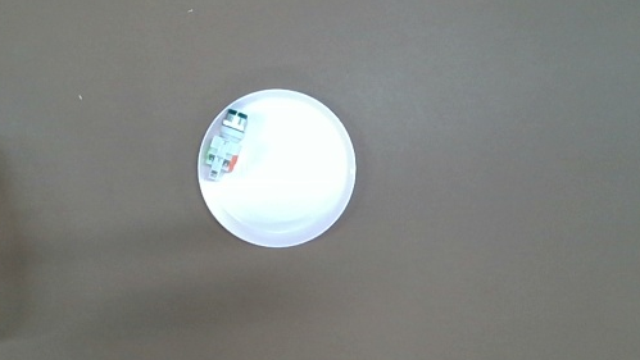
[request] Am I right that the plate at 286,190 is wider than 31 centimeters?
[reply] nope
